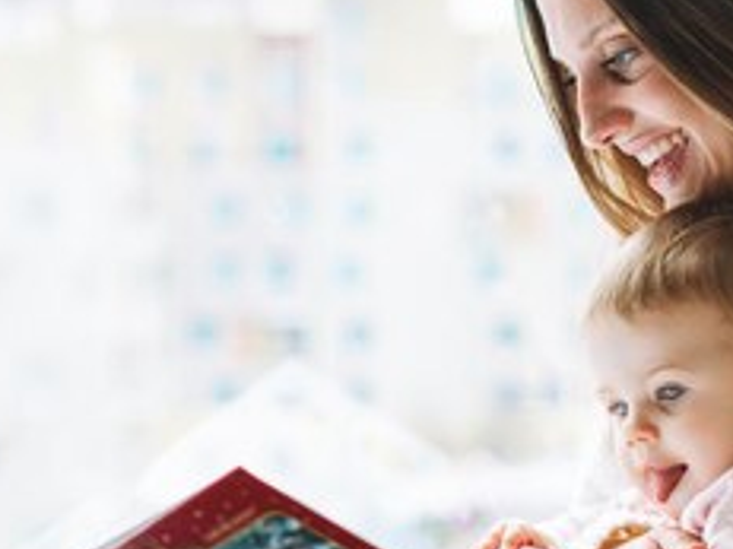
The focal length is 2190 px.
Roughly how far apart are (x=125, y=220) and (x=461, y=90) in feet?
1.00

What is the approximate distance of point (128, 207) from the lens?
187cm

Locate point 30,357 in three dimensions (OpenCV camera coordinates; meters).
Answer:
(-0.28, 0.07, 1.88)

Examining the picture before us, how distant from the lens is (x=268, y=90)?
188 centimetres

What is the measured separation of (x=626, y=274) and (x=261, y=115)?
0.50m

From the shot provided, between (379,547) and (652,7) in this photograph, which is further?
(652,7)

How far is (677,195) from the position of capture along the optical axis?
5.10ft

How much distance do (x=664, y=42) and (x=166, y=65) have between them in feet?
1.86

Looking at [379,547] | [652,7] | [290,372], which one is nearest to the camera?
[379,547]

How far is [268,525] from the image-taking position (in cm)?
114

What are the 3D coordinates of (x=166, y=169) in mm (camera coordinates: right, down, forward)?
(-167, -87, 1873)

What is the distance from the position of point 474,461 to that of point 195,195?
328mm

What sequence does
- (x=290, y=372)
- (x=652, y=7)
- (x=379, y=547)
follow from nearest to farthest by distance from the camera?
(x=379, y=547)
(x=652, y=7)
(x=290, y=372)

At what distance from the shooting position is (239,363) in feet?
6.17

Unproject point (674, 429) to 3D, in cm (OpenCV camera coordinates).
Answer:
(21, 10, 146)

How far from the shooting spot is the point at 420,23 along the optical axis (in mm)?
1874

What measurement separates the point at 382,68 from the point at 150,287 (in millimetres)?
269

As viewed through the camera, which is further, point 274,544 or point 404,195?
point 404,195

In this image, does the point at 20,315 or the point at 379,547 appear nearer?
the point at 379,547

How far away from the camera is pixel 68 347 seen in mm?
1877

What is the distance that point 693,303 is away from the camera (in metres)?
1.44

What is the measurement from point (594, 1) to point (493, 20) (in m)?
0.39

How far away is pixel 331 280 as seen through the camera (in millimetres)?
1882
